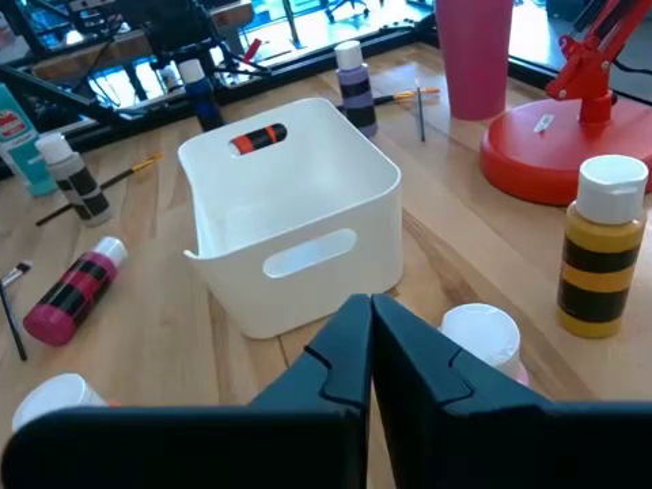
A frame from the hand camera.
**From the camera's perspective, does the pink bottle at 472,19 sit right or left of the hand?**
right

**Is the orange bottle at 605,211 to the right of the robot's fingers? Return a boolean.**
True

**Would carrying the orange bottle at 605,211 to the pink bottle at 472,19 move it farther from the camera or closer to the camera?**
farther

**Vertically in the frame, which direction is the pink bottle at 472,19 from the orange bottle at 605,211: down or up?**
up

